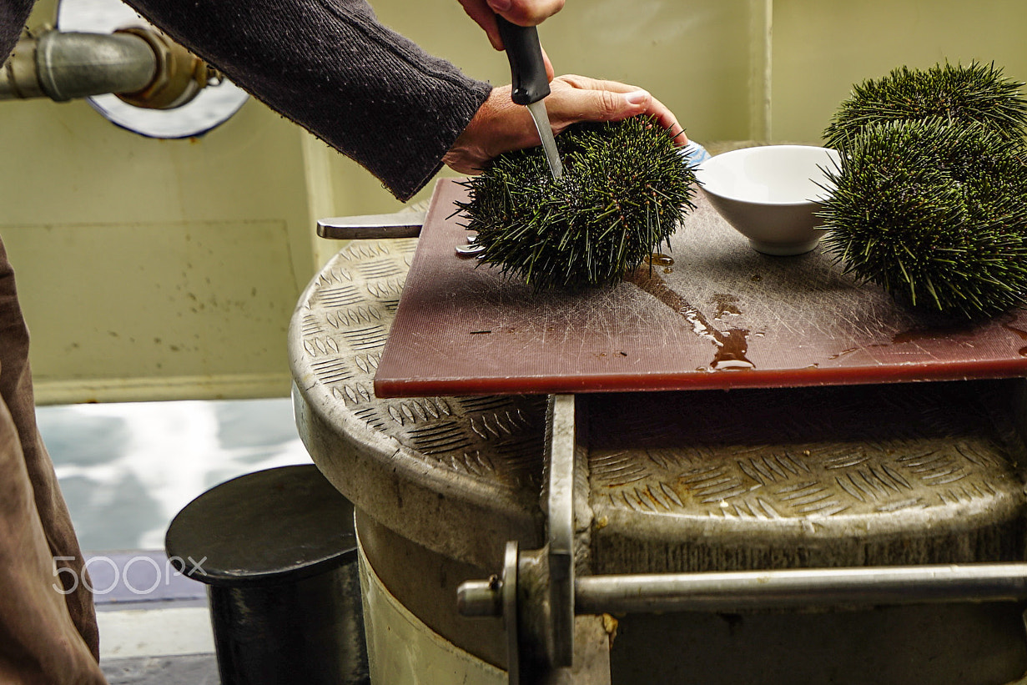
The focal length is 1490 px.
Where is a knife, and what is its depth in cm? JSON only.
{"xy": [531, 83], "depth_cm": 98.6}
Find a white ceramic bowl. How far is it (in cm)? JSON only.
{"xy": [771, 193], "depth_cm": 110.7}
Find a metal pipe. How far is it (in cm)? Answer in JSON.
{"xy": [800, 587], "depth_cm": 80.0}
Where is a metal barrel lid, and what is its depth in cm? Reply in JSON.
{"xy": [751, 447], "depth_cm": 90.3}
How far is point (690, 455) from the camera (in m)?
0.898
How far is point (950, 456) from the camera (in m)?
0.895
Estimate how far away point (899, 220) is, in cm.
90.8
